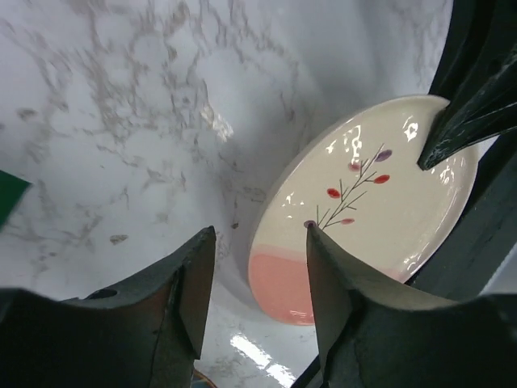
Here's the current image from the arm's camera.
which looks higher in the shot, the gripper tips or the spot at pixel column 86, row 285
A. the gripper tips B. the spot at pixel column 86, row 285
A. the gripper tips
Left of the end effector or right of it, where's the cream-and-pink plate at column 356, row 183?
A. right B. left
A. right
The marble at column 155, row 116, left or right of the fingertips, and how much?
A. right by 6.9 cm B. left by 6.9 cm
B. left by 6.9 cm
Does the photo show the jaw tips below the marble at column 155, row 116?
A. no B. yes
B. yes
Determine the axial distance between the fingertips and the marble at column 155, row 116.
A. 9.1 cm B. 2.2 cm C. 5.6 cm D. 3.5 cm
A. 9.1 cm
